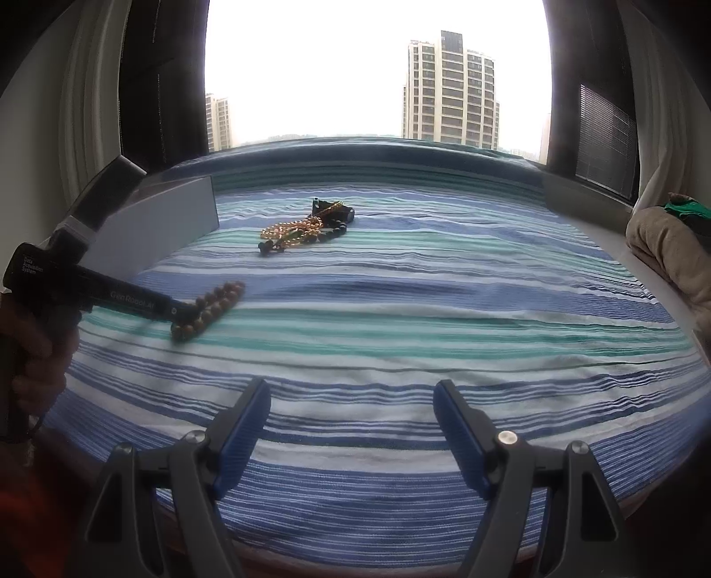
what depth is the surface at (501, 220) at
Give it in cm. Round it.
Roughly 47 cm.

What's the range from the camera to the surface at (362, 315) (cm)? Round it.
23 cm, roughly.

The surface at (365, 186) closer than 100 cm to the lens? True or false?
true

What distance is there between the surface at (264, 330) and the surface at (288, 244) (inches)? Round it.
I'd say 7 in.

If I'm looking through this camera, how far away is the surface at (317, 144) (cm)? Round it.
The depth is 67 cm.

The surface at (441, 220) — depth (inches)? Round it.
Somewhere near 17 in.

